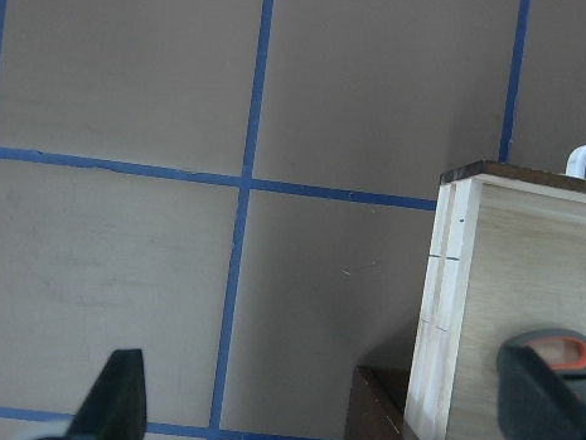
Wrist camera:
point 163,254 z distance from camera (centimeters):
54
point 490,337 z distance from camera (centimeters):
44
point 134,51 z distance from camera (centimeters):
53
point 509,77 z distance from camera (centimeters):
56
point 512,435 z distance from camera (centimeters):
14
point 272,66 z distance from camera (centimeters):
54
